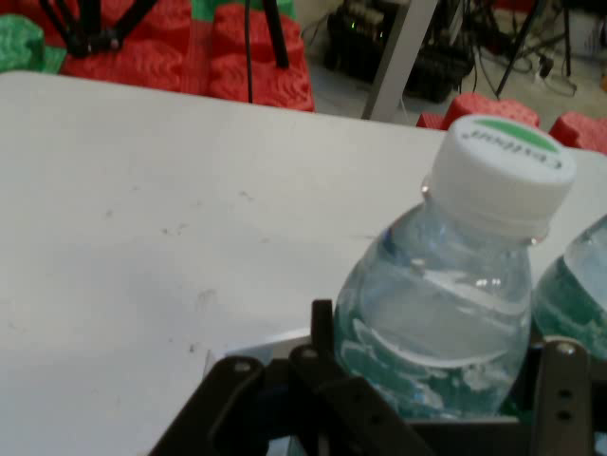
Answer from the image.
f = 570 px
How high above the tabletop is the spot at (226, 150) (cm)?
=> 0.0
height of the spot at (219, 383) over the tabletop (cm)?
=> 14.6
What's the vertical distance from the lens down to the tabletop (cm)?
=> 25.9
